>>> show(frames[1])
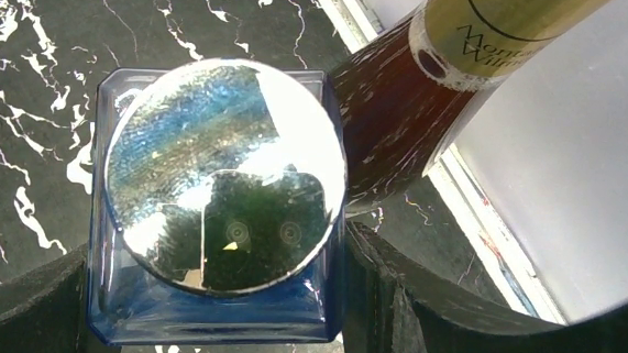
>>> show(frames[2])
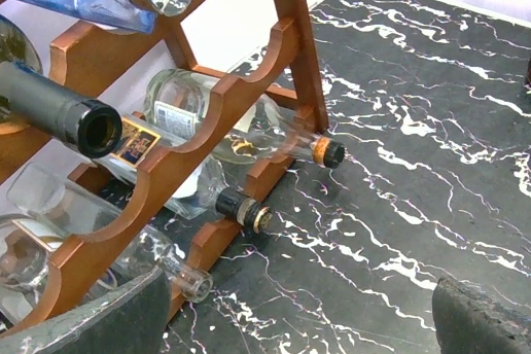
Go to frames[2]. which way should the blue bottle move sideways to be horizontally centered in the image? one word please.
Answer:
Right.
